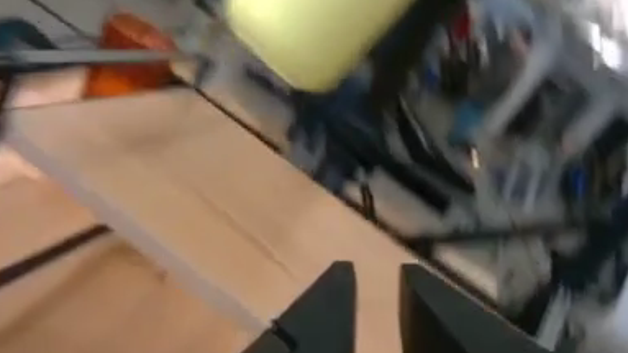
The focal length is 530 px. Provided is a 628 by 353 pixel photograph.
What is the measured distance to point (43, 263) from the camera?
388 millimetres

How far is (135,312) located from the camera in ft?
1.294

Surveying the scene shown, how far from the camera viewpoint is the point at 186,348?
1.286 ft

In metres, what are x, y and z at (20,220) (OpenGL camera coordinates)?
(-0.223, -0.034, -0.407)

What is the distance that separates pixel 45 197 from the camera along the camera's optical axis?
440 mm

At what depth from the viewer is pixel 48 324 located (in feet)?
1.151

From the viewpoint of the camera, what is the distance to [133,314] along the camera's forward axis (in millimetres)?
393

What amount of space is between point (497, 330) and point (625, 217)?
747 mm

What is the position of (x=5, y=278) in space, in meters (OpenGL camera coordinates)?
(-0.208, -0.069, -0.361)

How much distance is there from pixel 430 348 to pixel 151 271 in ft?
1.276

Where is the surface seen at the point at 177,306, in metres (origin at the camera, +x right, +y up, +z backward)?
(-0.108, -0.103, -0.422)

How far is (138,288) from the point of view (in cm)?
41.5

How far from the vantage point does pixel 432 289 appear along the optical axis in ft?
0.291

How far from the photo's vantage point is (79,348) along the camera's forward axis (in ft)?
1.143
